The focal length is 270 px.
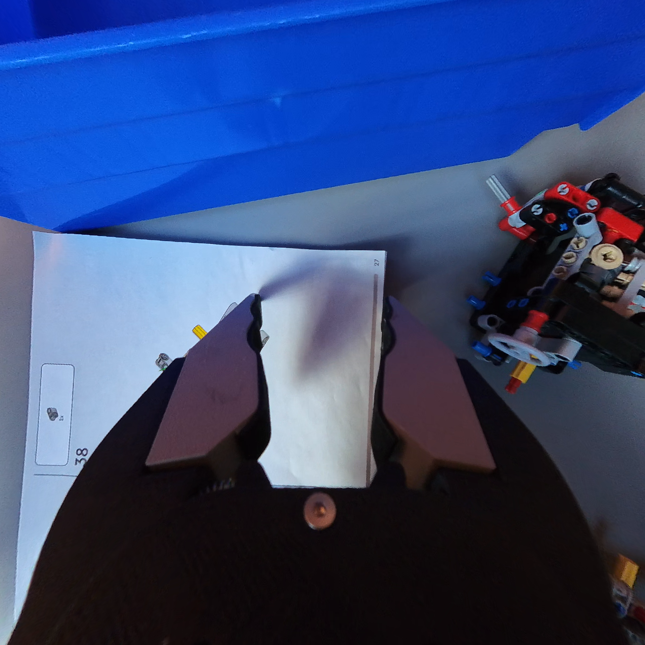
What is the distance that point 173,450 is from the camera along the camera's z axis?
0.209 ft

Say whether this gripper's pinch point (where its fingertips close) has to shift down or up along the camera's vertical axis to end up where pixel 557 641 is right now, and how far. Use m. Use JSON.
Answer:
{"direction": "down", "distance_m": 0.058}

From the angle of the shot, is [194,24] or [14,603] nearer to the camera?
[194,24]

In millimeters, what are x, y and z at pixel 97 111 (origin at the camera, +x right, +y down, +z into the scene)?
(-62, -59, 75)

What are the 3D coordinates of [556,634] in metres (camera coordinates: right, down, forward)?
(0.032, 0.043, 0.038)

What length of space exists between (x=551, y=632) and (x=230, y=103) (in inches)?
5.18

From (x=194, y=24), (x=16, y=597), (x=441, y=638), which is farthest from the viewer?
(x=16, y=597)

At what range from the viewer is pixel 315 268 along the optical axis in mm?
155

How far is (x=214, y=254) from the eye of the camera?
0.154 metres

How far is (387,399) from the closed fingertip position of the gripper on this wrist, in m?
0.087

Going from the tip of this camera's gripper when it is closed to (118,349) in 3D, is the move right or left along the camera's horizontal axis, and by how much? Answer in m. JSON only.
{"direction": "left", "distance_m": 0.114}

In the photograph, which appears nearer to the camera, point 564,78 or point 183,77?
point 183,77

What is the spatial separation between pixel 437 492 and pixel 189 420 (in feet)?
0.206

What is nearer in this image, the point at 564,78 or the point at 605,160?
the point at 564,78

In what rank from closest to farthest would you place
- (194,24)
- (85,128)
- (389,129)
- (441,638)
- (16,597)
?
(441,638)
(194,24)
(85,128)
(389,129)
(16,597)

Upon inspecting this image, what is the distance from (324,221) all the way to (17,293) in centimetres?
18.1

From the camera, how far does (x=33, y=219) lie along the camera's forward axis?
133 mm

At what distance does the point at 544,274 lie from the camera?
5.45 inches

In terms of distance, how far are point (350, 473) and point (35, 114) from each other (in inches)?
7.33

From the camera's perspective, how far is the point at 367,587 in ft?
0.135

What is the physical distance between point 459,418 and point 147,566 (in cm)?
7.1

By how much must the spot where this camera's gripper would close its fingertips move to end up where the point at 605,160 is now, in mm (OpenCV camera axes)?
(170, -82, 10)

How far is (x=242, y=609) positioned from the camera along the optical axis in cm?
3.9

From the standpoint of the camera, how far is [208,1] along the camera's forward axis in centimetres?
16.0

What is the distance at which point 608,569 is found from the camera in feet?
0.512

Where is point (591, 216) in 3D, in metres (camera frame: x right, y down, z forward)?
(0.122, -0.048, 0.123)
